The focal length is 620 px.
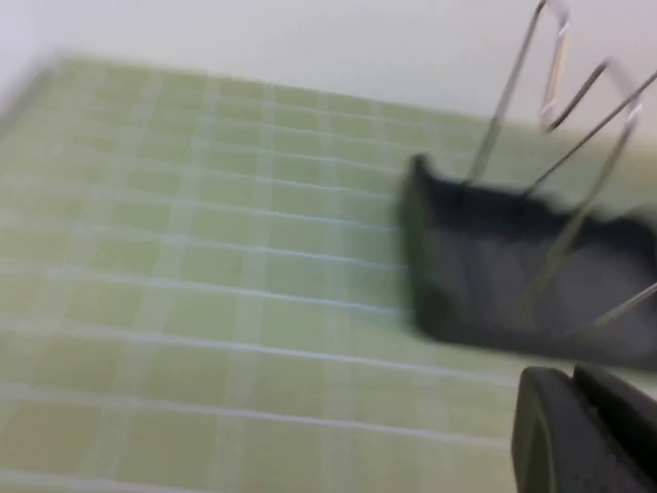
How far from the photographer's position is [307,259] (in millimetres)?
386

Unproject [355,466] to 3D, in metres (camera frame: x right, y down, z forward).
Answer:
(0.014, 0.095, 0.279)

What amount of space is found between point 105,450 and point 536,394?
0.209 metres

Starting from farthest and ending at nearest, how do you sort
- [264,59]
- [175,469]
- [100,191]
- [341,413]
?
[264,59] > [100,191] > [341,413] > [175,469]

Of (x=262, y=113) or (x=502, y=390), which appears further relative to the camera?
(x=262, y=113)

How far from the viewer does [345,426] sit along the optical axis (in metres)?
0.294

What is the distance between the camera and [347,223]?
1.394ft

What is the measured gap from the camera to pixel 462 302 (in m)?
0.353

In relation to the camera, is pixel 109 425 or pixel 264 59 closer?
pixel 109 425

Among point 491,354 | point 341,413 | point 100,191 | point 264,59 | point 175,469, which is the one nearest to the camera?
point 175,469

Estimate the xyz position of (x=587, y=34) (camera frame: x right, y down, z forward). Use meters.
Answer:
(0.225, -0.189, 0.535)

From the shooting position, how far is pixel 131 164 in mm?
436

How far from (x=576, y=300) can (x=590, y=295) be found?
0.014 metres

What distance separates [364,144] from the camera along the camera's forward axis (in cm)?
51.8

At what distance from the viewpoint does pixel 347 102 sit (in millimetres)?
574

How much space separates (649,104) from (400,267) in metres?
0.355

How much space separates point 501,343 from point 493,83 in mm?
309

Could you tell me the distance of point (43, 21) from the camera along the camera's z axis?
0.528 m

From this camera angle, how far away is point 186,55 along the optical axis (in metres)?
0.552

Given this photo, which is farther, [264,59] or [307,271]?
[264,59]

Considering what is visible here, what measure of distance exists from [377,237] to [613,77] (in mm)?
309

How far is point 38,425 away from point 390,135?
1.219 ft

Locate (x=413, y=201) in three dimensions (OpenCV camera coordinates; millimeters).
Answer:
(61, -36, 427)
